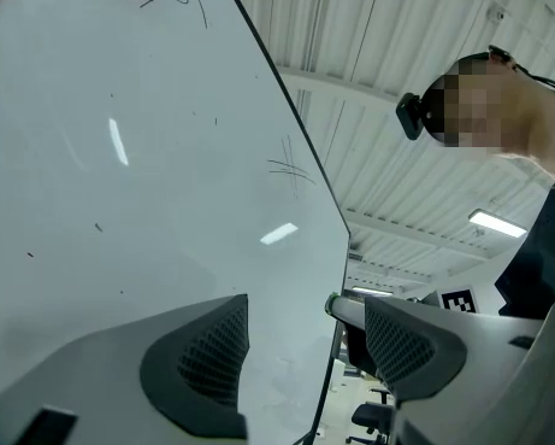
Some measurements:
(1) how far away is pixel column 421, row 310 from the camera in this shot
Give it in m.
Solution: 0.06 metres.
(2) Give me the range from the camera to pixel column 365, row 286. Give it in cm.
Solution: 426 centimetres.
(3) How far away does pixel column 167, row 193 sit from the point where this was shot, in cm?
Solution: 20 centimetres.
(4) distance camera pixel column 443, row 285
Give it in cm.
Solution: 297 centimetres.
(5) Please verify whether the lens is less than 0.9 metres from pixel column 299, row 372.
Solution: Yes.
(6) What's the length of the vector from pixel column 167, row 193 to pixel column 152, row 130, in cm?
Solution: 8 centimetres.
